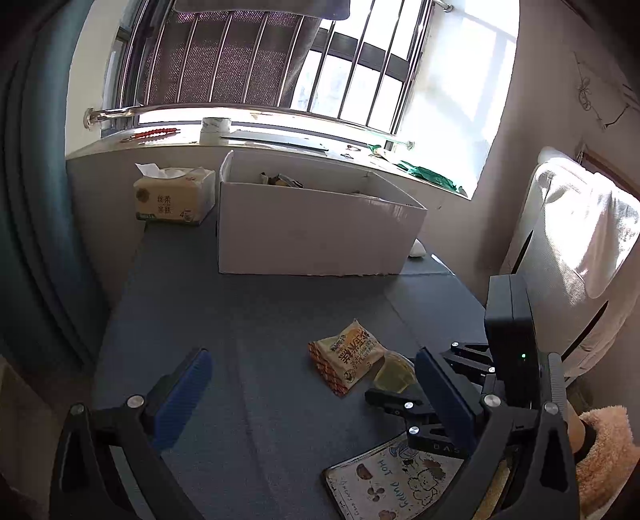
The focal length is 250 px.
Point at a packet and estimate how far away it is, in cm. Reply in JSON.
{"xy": [346, 356], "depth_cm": 22.5}
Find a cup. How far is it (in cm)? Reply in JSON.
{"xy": [394, 374], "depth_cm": 21.0}
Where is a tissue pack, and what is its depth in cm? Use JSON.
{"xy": [174, 196], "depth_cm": 33.9}
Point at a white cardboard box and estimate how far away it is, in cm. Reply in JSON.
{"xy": [316, 228], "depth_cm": 29.6}
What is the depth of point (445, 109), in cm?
71.6
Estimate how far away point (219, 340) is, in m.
0.223
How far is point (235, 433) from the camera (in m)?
0.156
